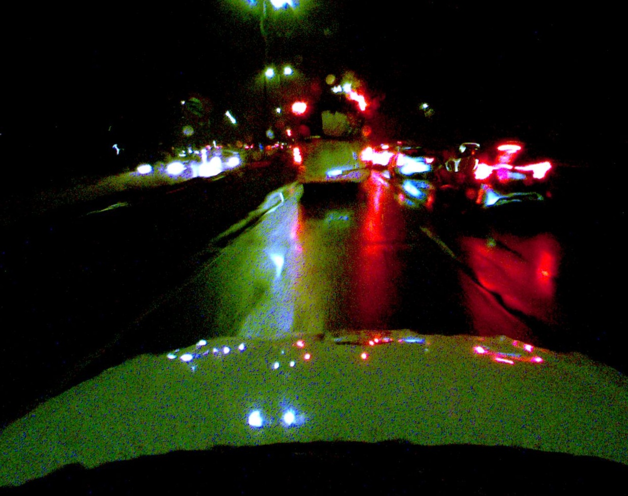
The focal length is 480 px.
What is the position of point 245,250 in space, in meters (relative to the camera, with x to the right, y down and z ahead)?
(-1.02, 0.04, 7.44)

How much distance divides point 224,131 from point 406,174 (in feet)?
34.5

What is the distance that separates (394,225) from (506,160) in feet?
8.46

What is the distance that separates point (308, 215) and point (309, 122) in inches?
113

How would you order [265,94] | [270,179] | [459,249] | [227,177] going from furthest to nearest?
[265,94], [270,179], [227,177], [459,249]

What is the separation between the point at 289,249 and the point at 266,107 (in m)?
20.2

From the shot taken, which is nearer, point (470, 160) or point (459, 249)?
point (459, 249)

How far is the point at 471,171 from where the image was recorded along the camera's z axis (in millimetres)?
9385

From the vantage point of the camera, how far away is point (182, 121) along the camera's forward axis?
12.6 m

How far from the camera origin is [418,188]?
21.1 m

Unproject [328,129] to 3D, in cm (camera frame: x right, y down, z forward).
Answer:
(44, -360, 1474)

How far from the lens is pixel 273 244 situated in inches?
316

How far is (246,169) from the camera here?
65.4 feet

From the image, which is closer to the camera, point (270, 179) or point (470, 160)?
point (470, 160)

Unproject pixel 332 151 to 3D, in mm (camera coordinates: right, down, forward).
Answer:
(553, -2906, 14871)

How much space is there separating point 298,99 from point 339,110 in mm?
1311

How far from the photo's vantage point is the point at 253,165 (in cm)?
2200

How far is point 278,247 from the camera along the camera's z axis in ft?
25.1

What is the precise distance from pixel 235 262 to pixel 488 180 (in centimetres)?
539

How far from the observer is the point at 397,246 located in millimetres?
7318

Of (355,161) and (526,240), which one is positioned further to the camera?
(355,161)

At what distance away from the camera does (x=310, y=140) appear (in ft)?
48.7

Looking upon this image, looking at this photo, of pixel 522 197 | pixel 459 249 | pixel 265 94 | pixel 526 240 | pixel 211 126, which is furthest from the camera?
pixel 265 94
